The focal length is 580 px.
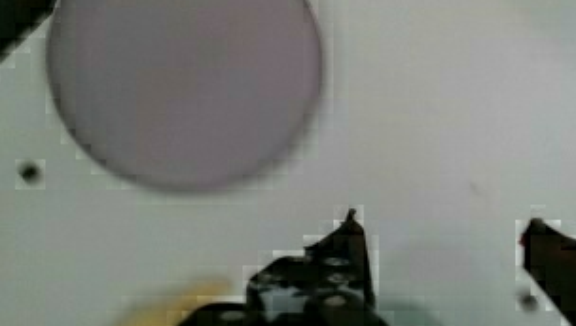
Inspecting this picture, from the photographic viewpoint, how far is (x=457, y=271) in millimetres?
529

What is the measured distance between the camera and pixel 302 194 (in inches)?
21.01

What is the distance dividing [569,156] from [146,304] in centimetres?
40.6

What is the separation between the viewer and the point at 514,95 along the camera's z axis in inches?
20.67

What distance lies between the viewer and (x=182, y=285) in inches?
21.13

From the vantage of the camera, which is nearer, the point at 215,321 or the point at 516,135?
the point at 215,321

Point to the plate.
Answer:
(182, 54)

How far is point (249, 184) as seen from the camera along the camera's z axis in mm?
535

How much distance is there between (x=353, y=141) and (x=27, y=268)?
31.1 cm

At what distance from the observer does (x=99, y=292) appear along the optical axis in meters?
0.540

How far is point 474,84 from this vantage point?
52.6 cm

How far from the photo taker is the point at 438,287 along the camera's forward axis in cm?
53.0

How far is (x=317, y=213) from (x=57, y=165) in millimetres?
235

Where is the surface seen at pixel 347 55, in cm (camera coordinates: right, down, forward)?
(5.5, -9.9, 53.1)

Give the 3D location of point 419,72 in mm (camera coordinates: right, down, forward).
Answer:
(121, -83, 528)

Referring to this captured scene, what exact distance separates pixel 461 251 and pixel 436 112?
0.424 ft
